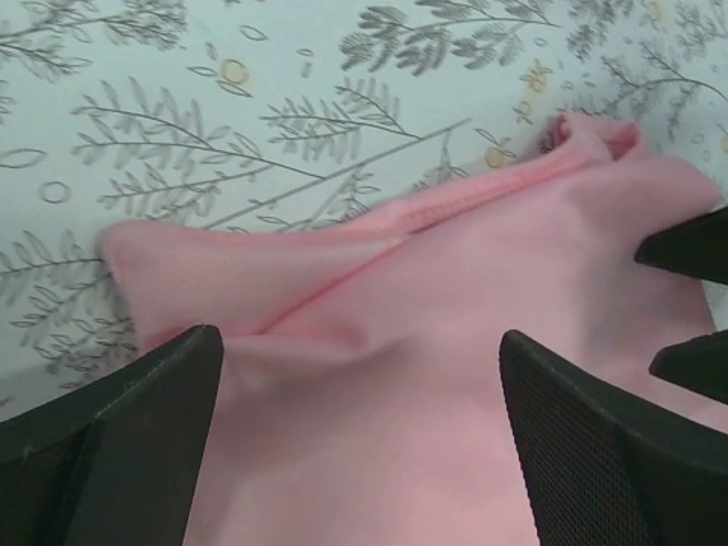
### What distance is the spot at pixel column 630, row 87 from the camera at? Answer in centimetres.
Around 27.9 cm.

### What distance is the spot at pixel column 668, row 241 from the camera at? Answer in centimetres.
Around 25.2 cm.

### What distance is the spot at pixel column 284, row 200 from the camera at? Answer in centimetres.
Around 18.7 cm.

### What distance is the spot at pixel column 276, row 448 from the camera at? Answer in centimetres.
Around 17.4 cm.

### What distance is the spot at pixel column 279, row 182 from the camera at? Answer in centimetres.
Around 18.6 cm.

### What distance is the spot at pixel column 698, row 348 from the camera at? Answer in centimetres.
Around 19.8 cm.

